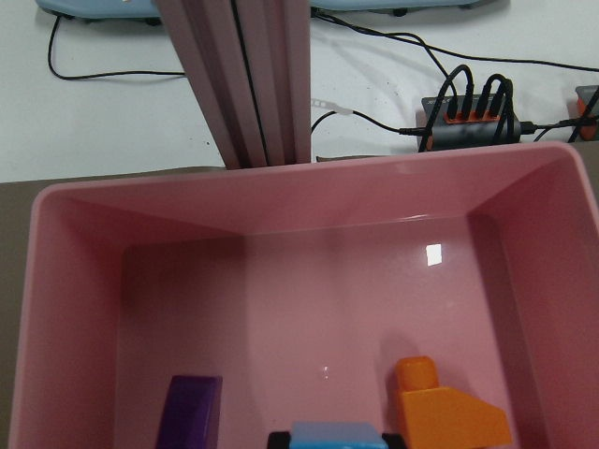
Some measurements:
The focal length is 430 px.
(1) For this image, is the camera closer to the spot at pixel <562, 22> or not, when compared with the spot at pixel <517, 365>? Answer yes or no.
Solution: No
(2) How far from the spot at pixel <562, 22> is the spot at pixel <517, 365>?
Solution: Roughly 45.3 cm
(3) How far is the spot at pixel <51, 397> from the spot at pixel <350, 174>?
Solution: Roughly 21.4 cm
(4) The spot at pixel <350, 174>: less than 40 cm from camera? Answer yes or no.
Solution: Yes
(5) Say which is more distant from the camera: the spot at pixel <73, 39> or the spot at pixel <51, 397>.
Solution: The spot at pixel <73, 39>
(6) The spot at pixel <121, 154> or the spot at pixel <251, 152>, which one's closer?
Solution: The spot at pixel <251, 152>
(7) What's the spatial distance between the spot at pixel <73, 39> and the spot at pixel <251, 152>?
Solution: Roughly 42.2 cm
